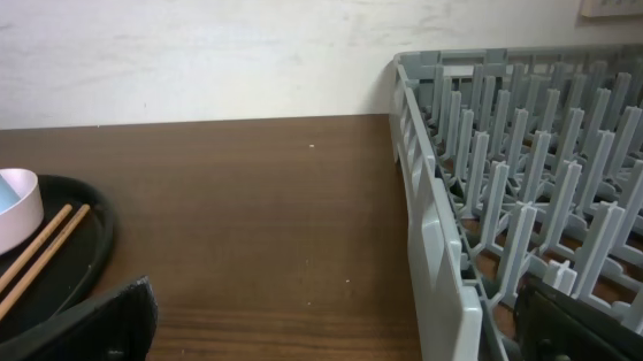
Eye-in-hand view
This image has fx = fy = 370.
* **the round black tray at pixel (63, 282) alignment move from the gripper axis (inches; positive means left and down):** [+9.4, +6.5]
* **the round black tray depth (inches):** 12.9
